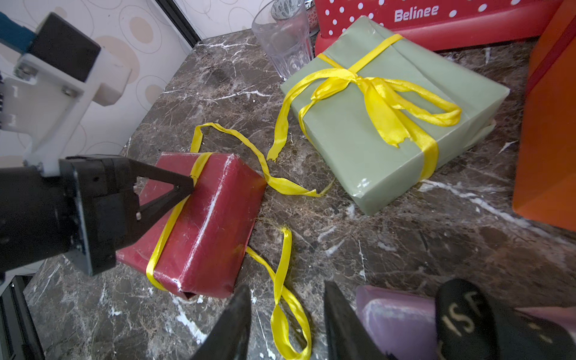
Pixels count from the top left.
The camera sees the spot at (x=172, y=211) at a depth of 21.5 centimeters.
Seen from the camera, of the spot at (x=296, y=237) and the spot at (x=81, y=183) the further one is the spot at (x=296, y=237).
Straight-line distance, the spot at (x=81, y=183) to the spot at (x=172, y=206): 8.2 centimeters.
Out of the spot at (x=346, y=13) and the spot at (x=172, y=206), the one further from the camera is the spot at (x=346, y=13).
